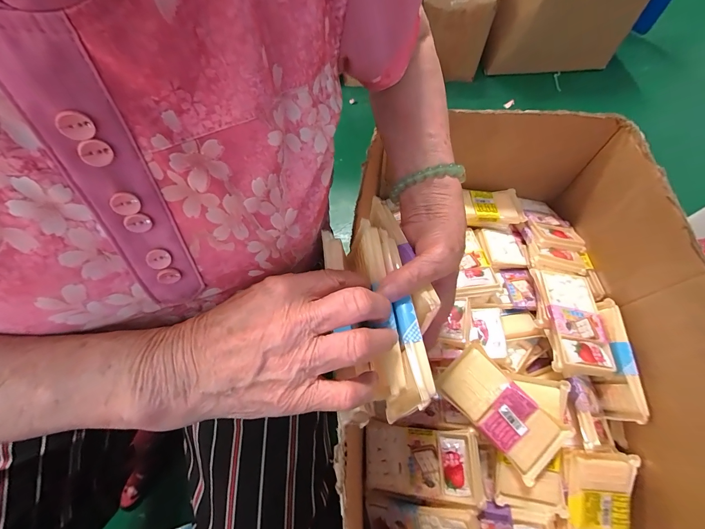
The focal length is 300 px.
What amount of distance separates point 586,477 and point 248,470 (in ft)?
1.17

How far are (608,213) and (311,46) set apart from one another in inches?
18.28

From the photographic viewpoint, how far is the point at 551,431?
33.6 cm

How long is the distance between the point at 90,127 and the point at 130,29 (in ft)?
0.15

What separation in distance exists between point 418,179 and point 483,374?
0.24 meters

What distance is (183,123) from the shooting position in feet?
0.54

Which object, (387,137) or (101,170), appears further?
(387,137)

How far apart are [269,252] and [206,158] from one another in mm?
71

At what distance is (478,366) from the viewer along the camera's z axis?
1.183 feet

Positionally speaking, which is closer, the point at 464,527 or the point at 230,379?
the point at 230,379

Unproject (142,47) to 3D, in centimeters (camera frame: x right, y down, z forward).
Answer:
(-8.9, -9.2, 13.0)

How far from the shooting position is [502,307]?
1.413 ft

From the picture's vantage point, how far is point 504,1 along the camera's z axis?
119.5 cm

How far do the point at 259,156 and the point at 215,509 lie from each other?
324mm

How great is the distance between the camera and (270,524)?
0.28 metres

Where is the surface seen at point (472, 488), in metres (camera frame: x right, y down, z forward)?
(0.131, 0.244, 0.333)

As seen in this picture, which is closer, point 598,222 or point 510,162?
point 598,222

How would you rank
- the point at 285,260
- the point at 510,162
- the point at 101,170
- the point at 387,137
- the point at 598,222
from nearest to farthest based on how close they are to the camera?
1. the point at 101,170
2. the point at 285,260
3. the point at 387,137
4. the point at 598,222
5. the point at 510,162

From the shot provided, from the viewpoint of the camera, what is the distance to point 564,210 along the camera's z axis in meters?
0.50

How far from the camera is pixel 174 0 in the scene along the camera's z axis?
0.424ft

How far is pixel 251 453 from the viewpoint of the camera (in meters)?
0.29

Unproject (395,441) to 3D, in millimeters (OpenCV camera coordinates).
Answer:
(53, 217, 375)

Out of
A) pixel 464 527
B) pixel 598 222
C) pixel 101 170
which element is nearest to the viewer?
pixel 101 170
